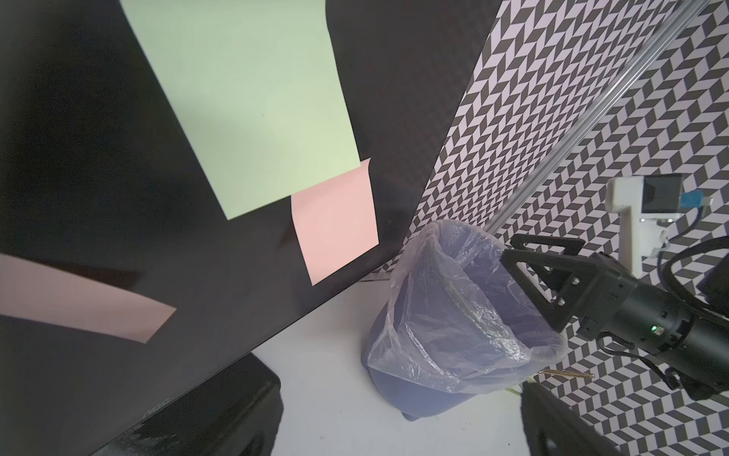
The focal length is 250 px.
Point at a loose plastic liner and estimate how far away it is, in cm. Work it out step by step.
Position in the image: (426, 253)
Edges: (390, 288), (567, 343)
Size in the image = √((567 − 390)² + (343 − 288)²) = 185 px
Actual size ≈ 24.5 cm
Depth = focal length × actual size / size in the image = 250 × 24.5 / 185 = 33.1 cm
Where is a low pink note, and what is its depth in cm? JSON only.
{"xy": [79, 308], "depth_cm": 10.0}
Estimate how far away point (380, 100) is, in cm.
16.6
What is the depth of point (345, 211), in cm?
20.1
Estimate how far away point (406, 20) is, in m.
0.149
